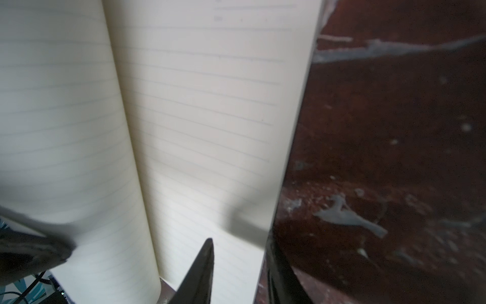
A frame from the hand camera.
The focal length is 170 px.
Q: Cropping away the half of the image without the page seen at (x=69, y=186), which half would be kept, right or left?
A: Left
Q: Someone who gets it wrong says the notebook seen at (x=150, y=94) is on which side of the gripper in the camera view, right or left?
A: Right
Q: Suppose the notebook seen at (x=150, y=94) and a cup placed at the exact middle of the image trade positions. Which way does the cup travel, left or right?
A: Left
